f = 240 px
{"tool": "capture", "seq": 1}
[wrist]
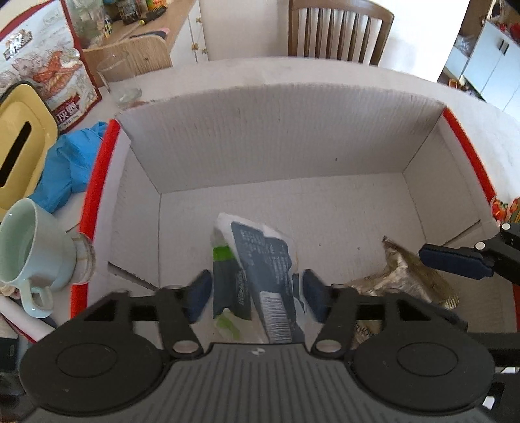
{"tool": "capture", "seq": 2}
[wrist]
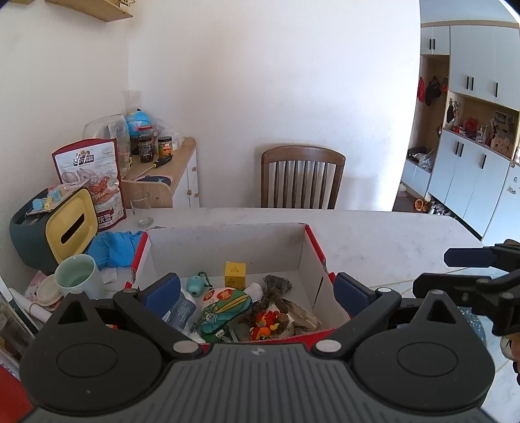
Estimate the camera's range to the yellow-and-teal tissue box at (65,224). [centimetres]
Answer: 37.7
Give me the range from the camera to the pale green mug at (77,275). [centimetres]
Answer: 34.8
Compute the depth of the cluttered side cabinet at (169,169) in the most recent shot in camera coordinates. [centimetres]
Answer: 85.3
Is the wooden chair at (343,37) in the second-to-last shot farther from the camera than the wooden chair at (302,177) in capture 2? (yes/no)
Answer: No
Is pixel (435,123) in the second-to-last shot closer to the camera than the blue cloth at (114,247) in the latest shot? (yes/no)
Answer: Yes
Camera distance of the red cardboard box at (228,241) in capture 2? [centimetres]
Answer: 41.1
